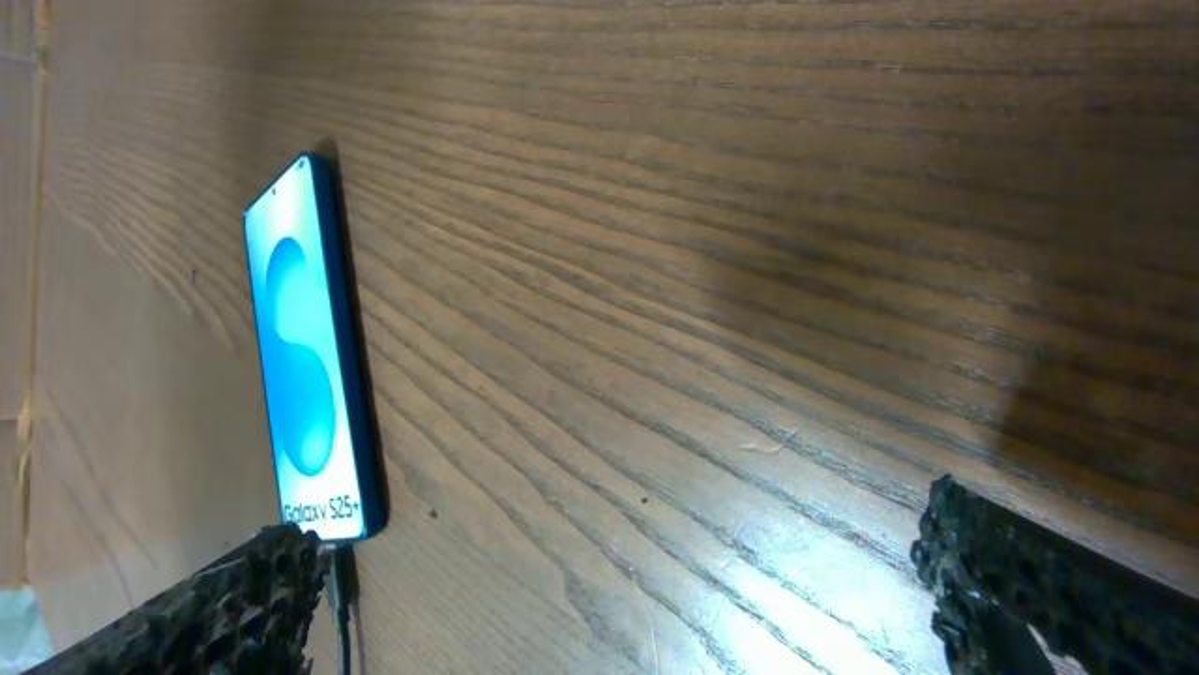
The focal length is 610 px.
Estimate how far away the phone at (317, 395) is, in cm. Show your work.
Physical size ≈ 15.8 cm
Endpoints: (285, 170), (338, 541)
Apparent size = √((338 − 285)² + (541 − 170)²) = 375 px
Depth = focal length × physical size ÷ apparent size = 610 × 15.8 ÷ 375 = 25.7 cm
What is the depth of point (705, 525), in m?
0.147
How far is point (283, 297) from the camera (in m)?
0.265
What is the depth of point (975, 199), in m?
0.111
